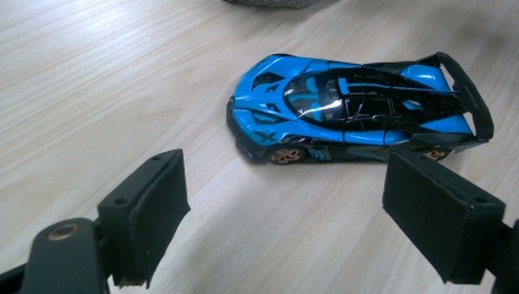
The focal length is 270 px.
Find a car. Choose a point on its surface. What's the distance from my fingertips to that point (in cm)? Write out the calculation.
Where the fingertips would meet: at (282, 164), depth: about 11.4 cm
Car: at (320, 110), depth: about 15.0 cm
Forward = object depth - fingertip depth = 15.0 - 11.4 = 3.6 cm
Right of the fingertips: about 2.5 cm
Down from the fingertips: about -2.8 cm
Distance = sqrt(forward^2 + right^2 + down^2) = sqrt(3.6^2 + 2.5^2 + (-2.8)^2) = 5.2 cm
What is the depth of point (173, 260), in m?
0.129
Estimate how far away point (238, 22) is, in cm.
21.5
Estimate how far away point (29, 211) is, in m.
0.131
